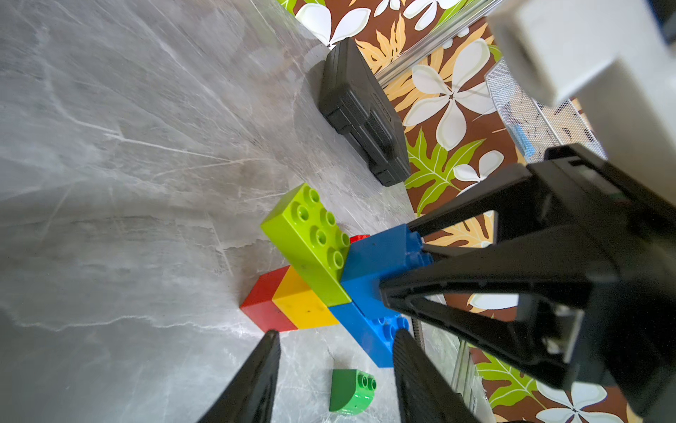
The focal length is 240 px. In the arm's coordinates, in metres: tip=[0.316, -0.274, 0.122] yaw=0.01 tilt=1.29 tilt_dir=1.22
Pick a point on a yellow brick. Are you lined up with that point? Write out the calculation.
Yellow brick: pixel (304, 302)
Spot straight below the gripper: (201, 364)
Error right in the picture ≈ 0.024 m
Error up in the picture ≈ 0.030 m
Picture right, in the arm's axes = (cos(yaw), sin(yaw)) = (cos(0.01), sin(0.01)) = (1.000, 0.010)
Picture up, in the arm's axes = (-sin(yaw), cos(yaw)) = (-0.010, 1.000)
Move = error right × picture right + error up × picture up = 0.024 × (1.000, 0.010) + 0.030 × (-0.010, 1.000) = (0.024, 0.030) m
Goal = tip + move = (0.316, -0.274) + (0.024, 0.030) = (0.340, -0.244) m
Length of the move = √(0.024² + 0.030²) = 0.038 m
Lined up (within 0.02 m)? 0.038 ≥ 0.02, so no
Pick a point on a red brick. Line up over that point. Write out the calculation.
Red brick: pixel (261, 298)
Spot straight below the gripper: (201, 364)
Error right in the picture ≈ 0.018 m
Error up in the picture ≈ 0.038 m
Picture right, in the arm's axes = (cos(yaw), sin(yaw)) = (cos(0.01), sin(0.01)) = (1.000, 0.010)
Picture up, in the arm's axes = (-sin(yaw), cos(yaw)) = (-0.010, 1.000)
Move = error right × picture right + error up × picture up = 0.018 × (1.000, 0.010) + 0.038 × (-0.010, 1.000) = (0.018, 0.038) m
Goal = tip + move = (0.316, -0.274) + (0.018, 0.038) = (0.334, -0.236) m
Length of the move = √(0.018² + 0.038²) = 0.042 m
Lined up before the move (within 0.02 m)? 0.042 ≥ 0.02, so no
